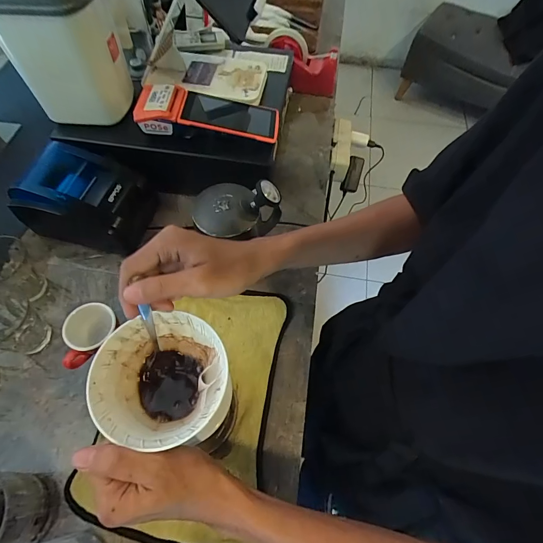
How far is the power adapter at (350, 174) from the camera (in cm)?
73.3
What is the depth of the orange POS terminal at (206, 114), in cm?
53.9
